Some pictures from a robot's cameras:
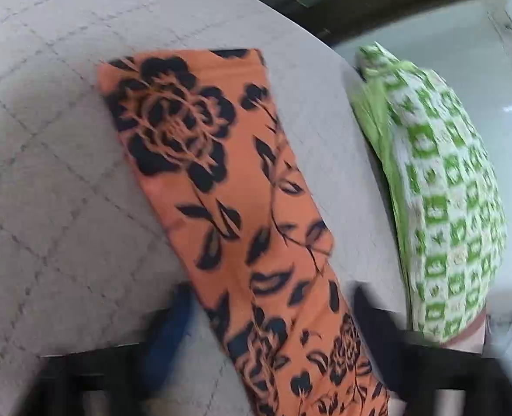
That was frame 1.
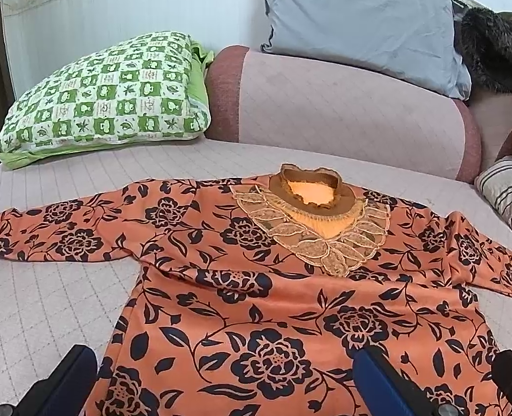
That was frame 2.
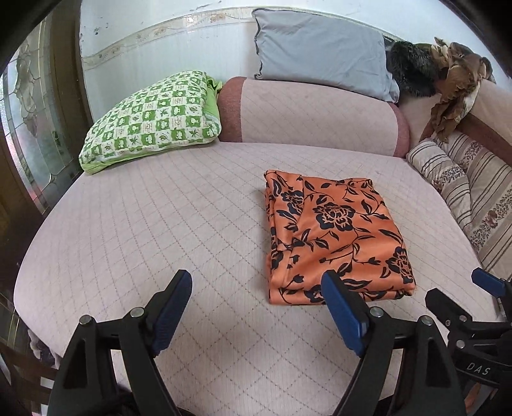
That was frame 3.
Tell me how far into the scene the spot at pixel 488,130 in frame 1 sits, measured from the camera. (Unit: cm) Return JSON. {"result_cm": 67.5}
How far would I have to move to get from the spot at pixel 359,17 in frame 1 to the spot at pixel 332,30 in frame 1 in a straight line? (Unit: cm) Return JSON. {"result_cm": 12.0}
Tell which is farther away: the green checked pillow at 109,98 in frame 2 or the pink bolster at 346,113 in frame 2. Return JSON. {"result": "pink bolster"}
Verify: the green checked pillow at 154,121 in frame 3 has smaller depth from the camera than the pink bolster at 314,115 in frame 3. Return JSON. {"result": true}
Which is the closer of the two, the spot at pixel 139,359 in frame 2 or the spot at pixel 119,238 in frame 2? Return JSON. {"result": "spot at pixel 139,359 in frame 2"}
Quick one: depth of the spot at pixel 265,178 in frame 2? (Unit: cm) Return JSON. {"result_cm": 63.5}
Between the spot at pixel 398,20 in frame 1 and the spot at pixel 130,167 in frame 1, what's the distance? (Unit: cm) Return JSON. {"result_cm": 111.6}
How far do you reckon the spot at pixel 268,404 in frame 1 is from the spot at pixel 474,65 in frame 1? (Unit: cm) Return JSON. {"result_cm": 118.0}
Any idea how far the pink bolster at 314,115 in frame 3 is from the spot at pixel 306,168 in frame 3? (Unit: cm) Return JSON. {"result_cm": 28.8}
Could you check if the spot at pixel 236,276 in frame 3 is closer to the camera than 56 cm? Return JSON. {"result": true}
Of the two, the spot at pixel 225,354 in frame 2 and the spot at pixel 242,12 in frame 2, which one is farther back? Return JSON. {"result": "spot at pixel 242,12 in frame 2"}
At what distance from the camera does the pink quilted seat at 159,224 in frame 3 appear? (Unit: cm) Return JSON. {"result_cm": 37.2}
